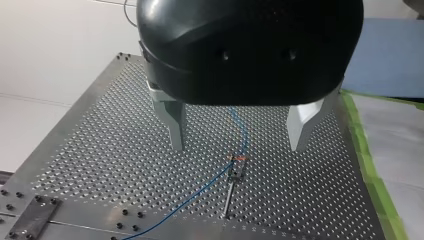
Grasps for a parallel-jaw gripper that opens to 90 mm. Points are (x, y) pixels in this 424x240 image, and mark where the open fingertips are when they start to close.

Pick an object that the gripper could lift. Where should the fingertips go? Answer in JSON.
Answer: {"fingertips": [[224, 159], [249, 178]]}

